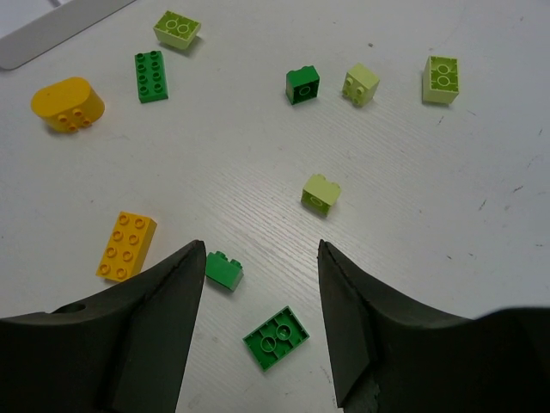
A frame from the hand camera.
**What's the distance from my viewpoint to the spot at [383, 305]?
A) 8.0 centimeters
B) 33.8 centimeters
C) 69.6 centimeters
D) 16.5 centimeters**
A

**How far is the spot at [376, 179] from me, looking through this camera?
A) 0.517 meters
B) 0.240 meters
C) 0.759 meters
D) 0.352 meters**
D

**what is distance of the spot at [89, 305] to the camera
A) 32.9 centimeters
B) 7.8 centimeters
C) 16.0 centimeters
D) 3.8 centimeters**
B

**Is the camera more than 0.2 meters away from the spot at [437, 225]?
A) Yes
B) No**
A

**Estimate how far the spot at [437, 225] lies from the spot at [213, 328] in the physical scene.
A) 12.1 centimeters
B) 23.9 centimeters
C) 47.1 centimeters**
B

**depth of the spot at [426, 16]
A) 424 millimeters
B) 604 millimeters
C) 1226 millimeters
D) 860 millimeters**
A

